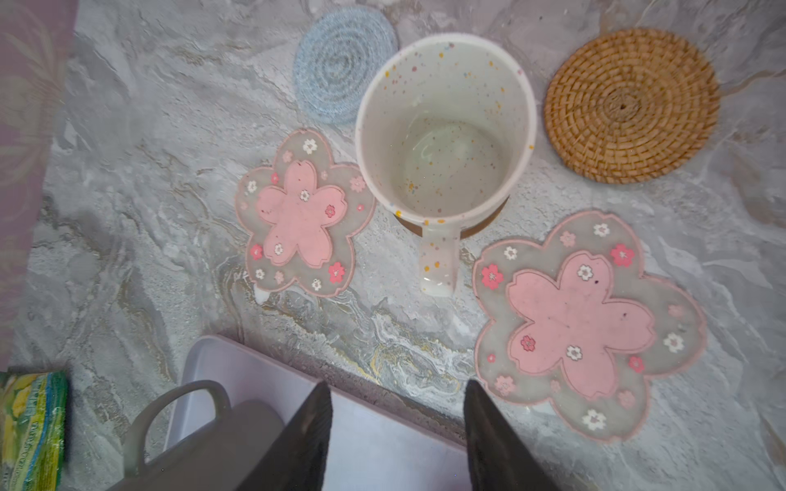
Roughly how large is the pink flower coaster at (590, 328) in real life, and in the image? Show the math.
Physical size ≈ 14.6 cm
Opposite edges: (510, 401), (639, 244)
Size in pixels = √((639 − 510)² + (401 − 244)²) = 203 px
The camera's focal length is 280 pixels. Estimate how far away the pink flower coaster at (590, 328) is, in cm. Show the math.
Distance from the camera = focal length × physical size / size in pixels = 280 × 14.6 / 203 = 20.1 cm
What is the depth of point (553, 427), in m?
0.210
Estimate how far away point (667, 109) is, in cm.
19.4
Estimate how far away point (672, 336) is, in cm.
19.1
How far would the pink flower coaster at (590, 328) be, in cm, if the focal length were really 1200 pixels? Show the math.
Distance from the camera = focal length × physical size / size in pixels = 1200 × 14.6 / 203 = 86.3 cm
